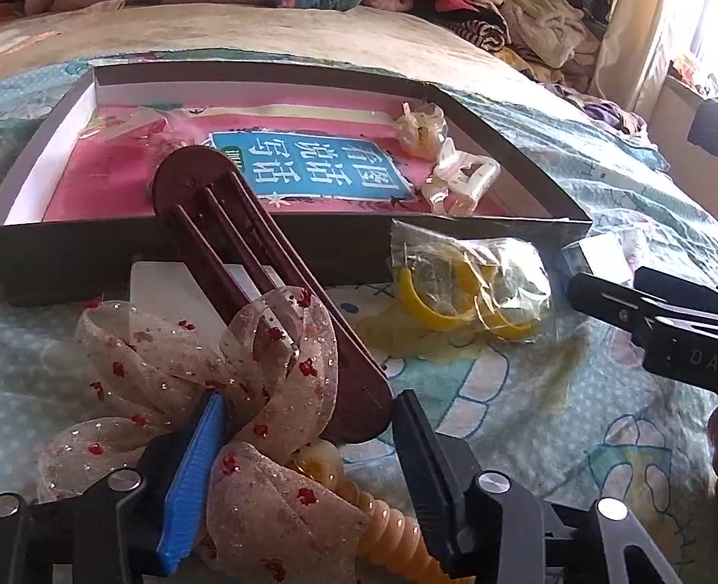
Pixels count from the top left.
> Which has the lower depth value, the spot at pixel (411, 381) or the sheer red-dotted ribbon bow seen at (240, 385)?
the sheer red-dotted ribbon bow seen at (240, 385)
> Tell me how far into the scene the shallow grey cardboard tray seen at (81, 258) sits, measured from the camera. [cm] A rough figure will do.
13 cm
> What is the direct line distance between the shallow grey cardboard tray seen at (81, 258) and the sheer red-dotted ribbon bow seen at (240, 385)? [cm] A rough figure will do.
8 cm
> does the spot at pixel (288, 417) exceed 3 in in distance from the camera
yes
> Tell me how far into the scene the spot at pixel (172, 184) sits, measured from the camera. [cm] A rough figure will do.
12 cm
